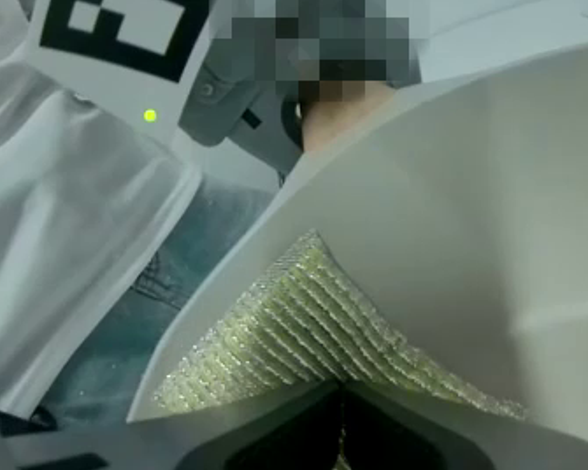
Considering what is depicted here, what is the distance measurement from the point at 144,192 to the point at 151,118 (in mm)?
126

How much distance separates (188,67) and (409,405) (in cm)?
14.3

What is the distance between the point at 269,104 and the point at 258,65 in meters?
0.02

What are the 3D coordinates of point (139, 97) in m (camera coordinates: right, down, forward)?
(-0.060, -0.052, 0.092)

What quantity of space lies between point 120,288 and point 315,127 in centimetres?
16.2

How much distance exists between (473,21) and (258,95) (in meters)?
0.56

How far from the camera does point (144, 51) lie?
8.2 centimetres

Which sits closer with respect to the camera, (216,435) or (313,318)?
(216,435)

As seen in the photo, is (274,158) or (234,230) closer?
(274,158)

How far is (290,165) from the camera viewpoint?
15.3 cm

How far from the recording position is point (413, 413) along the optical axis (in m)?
0.06

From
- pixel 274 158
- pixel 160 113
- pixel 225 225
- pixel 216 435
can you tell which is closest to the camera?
pixel 216 435

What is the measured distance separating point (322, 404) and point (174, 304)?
160 millimetres

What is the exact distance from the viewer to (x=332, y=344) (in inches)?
4.47

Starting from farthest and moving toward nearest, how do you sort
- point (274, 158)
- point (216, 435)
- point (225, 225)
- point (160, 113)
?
1. point (225, 225)
2. point (274, 158)
3. point (160, 113)
4. point (216, 435)

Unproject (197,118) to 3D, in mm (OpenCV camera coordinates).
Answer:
(-49, -58, 128)

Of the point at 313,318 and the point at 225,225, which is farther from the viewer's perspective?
the point at 225,225

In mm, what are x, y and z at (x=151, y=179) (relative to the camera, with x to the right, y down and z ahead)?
(-122, -47, 220)

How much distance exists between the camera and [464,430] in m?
0.05

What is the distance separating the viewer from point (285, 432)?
0.219ft

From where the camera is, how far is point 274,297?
0.380 ft

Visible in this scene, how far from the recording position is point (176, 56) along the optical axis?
0.09 m

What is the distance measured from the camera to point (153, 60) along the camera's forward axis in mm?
85
